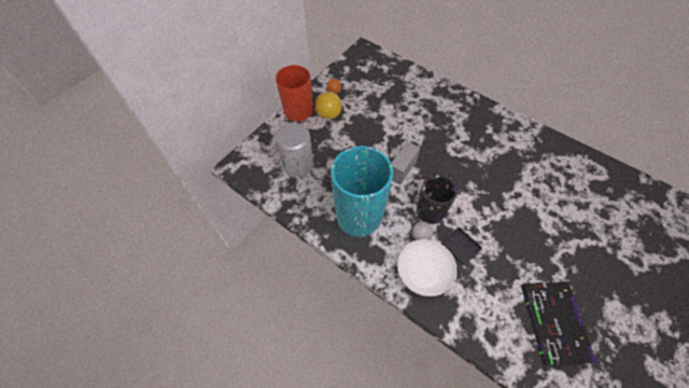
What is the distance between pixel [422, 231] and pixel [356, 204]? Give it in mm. About 175 millimetres
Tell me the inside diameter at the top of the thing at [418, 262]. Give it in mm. About 109 millimetres
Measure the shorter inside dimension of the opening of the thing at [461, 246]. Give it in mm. About 52 millimetres
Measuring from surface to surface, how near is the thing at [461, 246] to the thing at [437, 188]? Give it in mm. About 33 millimetres
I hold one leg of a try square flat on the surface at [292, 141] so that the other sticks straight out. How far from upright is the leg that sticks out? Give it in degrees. About 2 degrees
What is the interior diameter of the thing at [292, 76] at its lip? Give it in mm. About 78 millimetres
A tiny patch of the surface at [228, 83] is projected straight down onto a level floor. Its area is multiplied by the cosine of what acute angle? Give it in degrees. About 90 degrees
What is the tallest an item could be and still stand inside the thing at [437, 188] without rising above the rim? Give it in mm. About 87 millimetres
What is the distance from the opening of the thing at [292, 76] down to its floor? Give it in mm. About 109 millimetres
